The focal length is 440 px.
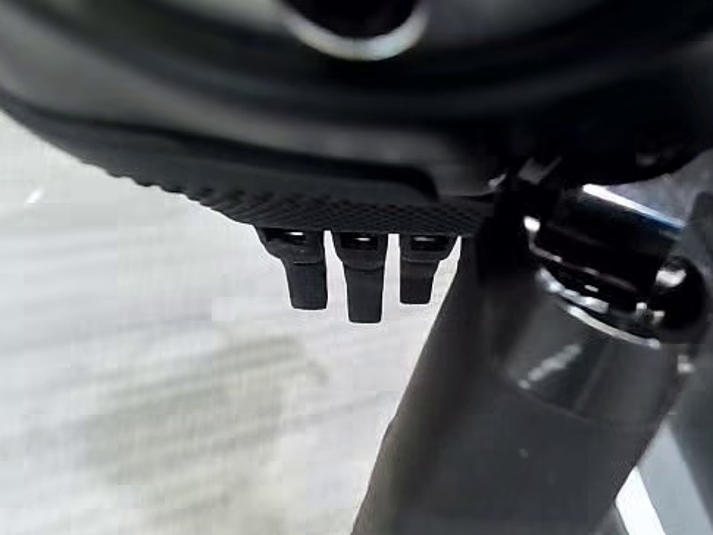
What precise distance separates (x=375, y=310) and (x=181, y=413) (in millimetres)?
484

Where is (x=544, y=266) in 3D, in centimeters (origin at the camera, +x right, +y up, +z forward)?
(2.8, 0.0, 6.4)

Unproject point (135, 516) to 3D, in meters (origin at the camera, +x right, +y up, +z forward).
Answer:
(-0.260, -0.298, 0.546)

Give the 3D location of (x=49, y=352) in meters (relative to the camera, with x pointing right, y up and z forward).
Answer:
(-0.375, -0.108, 0.604)

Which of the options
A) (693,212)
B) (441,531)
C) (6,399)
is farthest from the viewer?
(6,399)

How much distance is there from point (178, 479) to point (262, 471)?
9.8cm

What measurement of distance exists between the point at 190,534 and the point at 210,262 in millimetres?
361

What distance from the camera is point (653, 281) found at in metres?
0.06

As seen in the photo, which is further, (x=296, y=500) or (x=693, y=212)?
(x=296, y=500)

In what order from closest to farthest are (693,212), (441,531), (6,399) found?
(693,212) → (441,531) → (6,399)

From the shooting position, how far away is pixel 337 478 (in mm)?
599

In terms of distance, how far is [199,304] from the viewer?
66.4cm

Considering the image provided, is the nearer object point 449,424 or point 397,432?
point 449,424

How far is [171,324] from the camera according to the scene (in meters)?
0.65

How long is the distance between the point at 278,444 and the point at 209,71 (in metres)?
0.62

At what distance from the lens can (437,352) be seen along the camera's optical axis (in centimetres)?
8.3

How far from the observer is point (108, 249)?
67.3 centimetres

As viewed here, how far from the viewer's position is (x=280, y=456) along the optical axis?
1.969 feet

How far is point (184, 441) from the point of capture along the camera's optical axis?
589mm

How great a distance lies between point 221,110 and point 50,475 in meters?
0.65

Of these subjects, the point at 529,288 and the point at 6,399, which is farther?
the point at 6,399

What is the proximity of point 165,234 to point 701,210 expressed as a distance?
2.344ft

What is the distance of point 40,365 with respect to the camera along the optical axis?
596 mm
